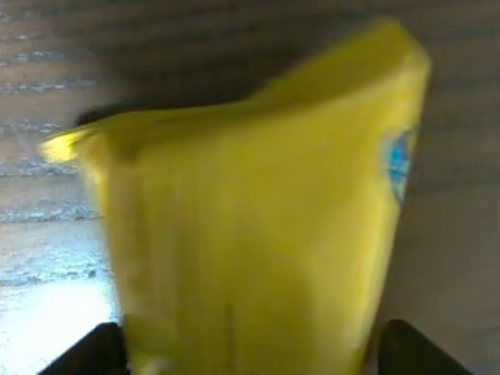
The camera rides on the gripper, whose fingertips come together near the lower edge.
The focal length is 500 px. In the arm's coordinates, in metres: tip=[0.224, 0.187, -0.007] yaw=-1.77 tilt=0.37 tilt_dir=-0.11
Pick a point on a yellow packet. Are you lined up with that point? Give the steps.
Yellow packet: pixel (245, 189)
Going straight down, the gripper lands at: (244, 361)
Offset right in the image ≈ 0.000 m
Offset up in the image ≈ 0.034 m
Image right, in the arm's axes = (cos(yaw), sin(yaw)) = (cos(-1.77), sin(-1.77)) = (-0.198, -0.980)
Image up, in the arm's axes = (-sin(yaw), cos(yaw)) = (0.980, -0.198)
Move = offset right · image right + offset up · image up = 0.000 · (-0.198, -0.980) + 0.034 · (0.980, -0.198) = (0.033, -0.007) m
Goal = tip + move = (0.224, 0.187) + (0.033, -0.007) = (0.257, 0.180) m
Length of the move = √(0.033² + (-0.007)²) = 0.034 m
Lined up (within 0.02 m)? 0.034 ≥ 0.02, so no
